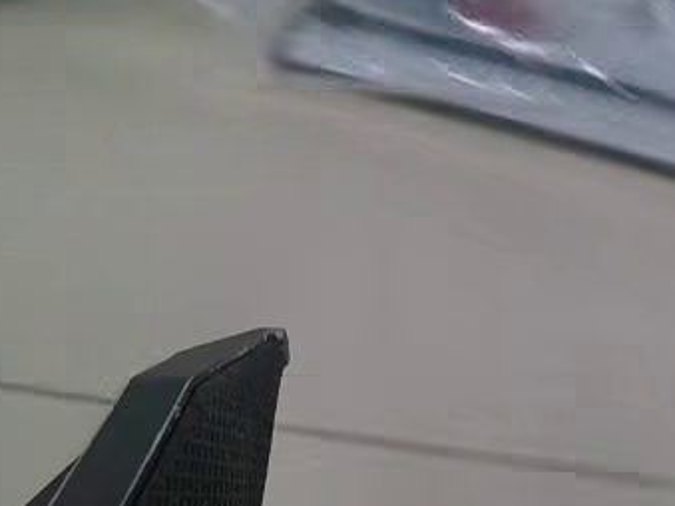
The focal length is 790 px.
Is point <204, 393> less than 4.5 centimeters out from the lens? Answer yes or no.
no

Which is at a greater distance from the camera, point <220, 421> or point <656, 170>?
point <656, 170>

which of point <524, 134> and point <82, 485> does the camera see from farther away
point <524, 134>

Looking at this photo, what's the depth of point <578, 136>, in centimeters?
40.9 centimeters

